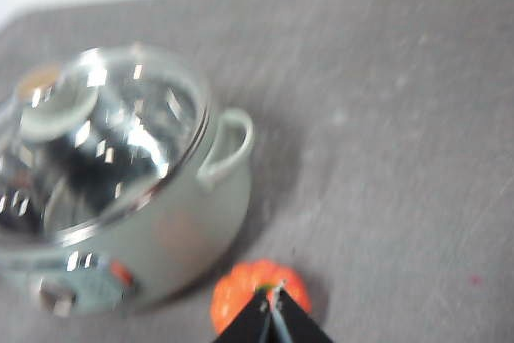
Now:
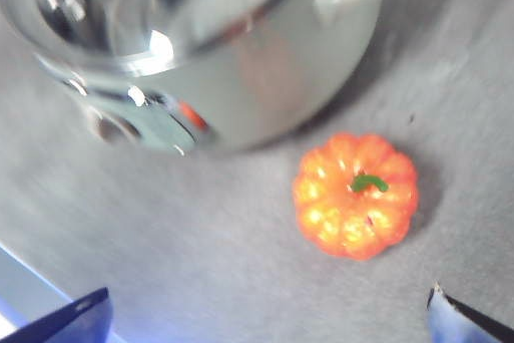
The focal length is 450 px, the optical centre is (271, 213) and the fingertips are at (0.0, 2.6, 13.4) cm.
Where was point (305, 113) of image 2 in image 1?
[210, 259]
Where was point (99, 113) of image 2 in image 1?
[40, 284]
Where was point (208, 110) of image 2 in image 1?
[132, 263]
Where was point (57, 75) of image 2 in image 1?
[2, 262]
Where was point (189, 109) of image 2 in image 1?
[116, 265]
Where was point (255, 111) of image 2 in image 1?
[170, 260]
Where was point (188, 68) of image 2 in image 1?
[112, 231]
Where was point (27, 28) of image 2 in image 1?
out of view
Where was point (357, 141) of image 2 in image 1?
[251, 266]
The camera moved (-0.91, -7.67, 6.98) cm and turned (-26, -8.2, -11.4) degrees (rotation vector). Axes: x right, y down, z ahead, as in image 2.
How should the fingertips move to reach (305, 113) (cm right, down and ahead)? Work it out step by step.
Match in image 1: (210, 259)
Lens distortion: small
With the camera's turn undone = (210, 259) rotated by (26, 8.2, 11.4) degrees = (287, 42)
Shift in y = 42 - 113 = -71 px
Pixels from centre = 42 - 213 = -171 px
Depth = (focal length × move down - pixels from centre × move ahead) / shift = (450 × (-7.67) - (-171) × 6.98) / (-71) = (-3451.5 - (-1193.58)) / (-71) = -2257.92 / (-71) = 31.8 cm
Right of the camera = (x - centre x) × depth / focal length = (305 - 271) × 31.8 / 450 = 2.4 cm
Down from the camera = (y - centre y) × depth / focal length = (113 - 213) × 31.8 / 450 = -7.1 cm
From the fingertips = (right, down, depth) - fingertips = (2.4, -7.1, 31.8) - (0.0, 2.6, 13.4) = (2.4, -9.7, 18.4) cm
Is that point where the fingertips would close? no
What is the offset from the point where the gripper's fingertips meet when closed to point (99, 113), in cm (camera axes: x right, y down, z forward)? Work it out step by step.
Match in image 1: (40, 284)
Lens distortion: small
With the camera's turn undone = (40, 284) rotated by (26, 8.2, 11.4) degrees = (118, 37)
Shift in y = 37 - 113 = -76 px
Pixels from centre = 37 - 213 = -176 px
Depth = (focal length × move down - pixels from centre × move ahead) / shift = (450 × (-7.67) - (-176) × 6.98) / (-76) = (-3451.5 - (-1228.48)) / (-76) = -2223.02 / (-76) = 29.3 cm
Right of the camera = (x - centre x) × depth / focal length = (99 - 271) × 29.3 / 450 = -11.2 cm
Down from the camera = (y - centre y) × depth / focal length = (113 - 213) × 29.3 / 450 = -6.5 cm
From the fingertips = (right, down, depth) - fingertips = (-11.2, -6.5, 29.3) - (0.0, 2.6, 13.4) = (-11.2, -9.1, 15.9) cm
Is that point where the fingertips would close? no
